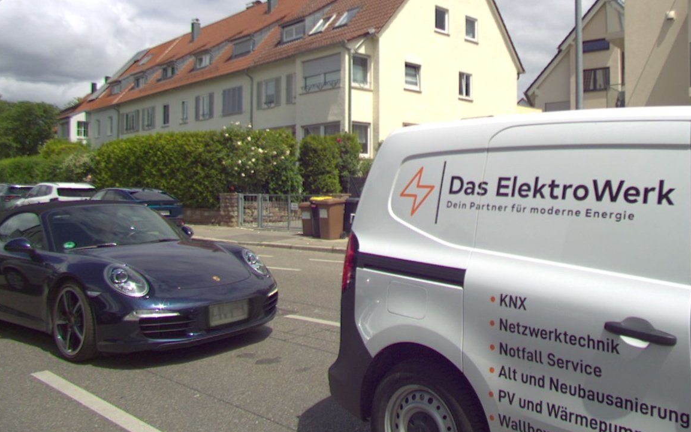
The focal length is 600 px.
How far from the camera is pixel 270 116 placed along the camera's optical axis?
32.2 m

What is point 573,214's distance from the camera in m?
2.32

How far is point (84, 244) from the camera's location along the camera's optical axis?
23.4ft

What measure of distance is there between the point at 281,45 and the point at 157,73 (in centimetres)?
1825

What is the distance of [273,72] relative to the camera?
105 feet

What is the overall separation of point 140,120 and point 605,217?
46.7m

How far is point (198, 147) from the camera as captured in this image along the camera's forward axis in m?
21.7

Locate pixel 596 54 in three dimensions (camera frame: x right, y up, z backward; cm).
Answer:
(1539, 963, -3478)

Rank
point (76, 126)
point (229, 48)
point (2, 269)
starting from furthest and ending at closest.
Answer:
point (76, 126)
point (229, 48)
point (2, 269)

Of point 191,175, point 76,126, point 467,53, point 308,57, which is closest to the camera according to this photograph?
point 191,175

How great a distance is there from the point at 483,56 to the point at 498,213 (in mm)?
29532

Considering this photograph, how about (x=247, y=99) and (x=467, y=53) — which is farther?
(x=247, y=99)

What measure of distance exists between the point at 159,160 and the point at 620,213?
901 inches

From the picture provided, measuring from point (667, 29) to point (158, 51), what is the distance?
48.1 metres

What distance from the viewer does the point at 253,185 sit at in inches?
827

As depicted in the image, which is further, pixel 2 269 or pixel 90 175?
pixel 90 175

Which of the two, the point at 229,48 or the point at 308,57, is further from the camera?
the point at 229,48

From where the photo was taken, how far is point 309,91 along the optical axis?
89.1 ft

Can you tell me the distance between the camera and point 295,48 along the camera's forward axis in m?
30.1

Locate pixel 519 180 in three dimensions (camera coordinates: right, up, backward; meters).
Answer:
(0.73, 0.14, -2.46)

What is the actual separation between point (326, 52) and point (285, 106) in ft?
19.2

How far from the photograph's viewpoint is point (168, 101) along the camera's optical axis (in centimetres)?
4173

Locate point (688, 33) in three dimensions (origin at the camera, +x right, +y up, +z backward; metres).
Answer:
(8.85, 4.56, -14.29)
